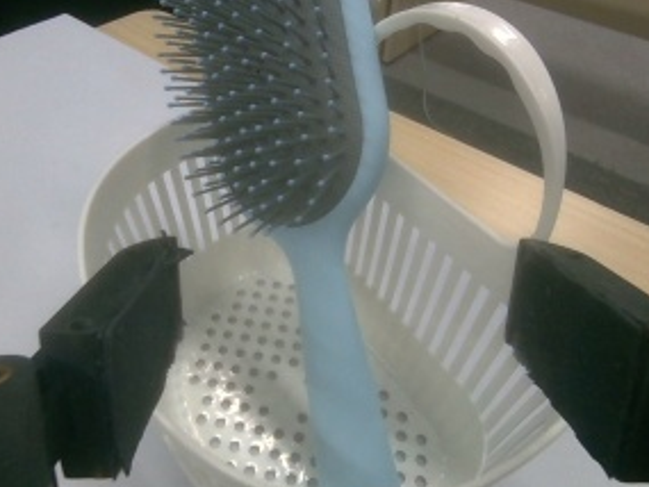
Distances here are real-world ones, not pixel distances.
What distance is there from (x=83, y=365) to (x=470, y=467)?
0.564 feet

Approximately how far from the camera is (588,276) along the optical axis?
0.09 metres

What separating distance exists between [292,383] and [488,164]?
0.761ft

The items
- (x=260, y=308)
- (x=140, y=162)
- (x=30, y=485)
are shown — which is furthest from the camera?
(x=260, y=308)

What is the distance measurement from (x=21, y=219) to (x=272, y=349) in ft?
0.58

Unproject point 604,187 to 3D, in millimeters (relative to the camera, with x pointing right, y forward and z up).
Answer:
(756, 1370, 152)

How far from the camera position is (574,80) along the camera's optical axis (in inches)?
68.65

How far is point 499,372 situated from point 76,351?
0.15 metres

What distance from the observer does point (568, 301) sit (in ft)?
0.28

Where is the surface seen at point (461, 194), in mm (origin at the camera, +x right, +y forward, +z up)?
(94, 346, 34)

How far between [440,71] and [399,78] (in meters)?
0.17

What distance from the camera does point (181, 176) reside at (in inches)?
8.28

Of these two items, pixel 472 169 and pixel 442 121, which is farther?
pixel 442 121

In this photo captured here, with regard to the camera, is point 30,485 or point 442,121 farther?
point 442,121

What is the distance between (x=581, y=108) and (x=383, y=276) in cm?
168.6

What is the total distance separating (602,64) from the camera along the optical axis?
1.83m

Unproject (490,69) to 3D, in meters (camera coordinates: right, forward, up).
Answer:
(0.604, 1.821, 0.637)

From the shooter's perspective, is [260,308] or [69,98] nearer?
[260,308]

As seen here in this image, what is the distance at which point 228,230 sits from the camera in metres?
0.24

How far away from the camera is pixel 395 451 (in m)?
0.21

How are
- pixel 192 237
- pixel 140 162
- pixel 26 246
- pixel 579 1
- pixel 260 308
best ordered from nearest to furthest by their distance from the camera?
pixel 140 162 → pixel 192 237 → pixel 260 308 → pixel 26 246 → pixel 579 1

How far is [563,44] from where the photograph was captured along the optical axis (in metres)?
1.91

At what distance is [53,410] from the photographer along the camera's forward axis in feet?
0.21
